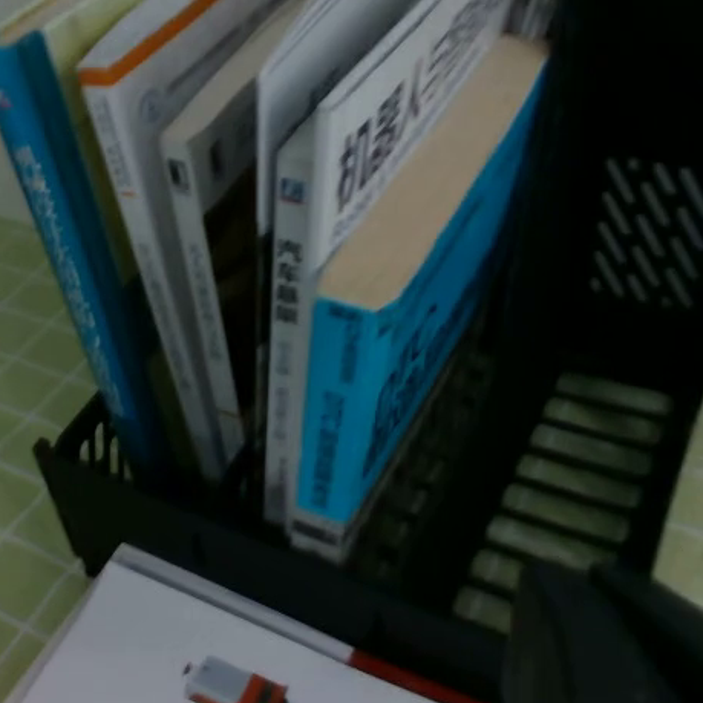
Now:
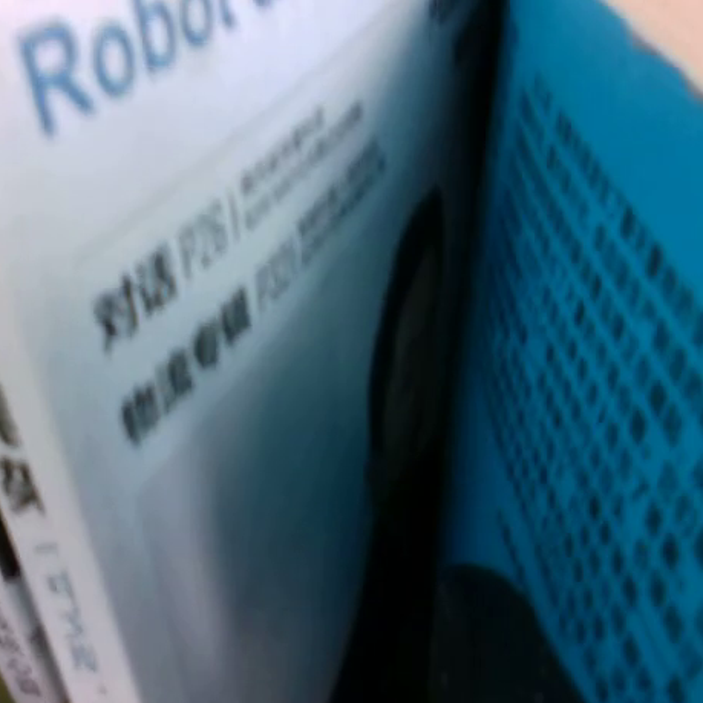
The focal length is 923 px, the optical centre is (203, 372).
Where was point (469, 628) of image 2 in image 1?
on the gripper
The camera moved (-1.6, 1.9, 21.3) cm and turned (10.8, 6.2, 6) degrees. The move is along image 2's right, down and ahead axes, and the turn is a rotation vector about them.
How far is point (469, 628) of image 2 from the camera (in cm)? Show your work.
In image 1: it moves with the camera, so can't triangulate
Estimated depth ≈ 9.4 cm
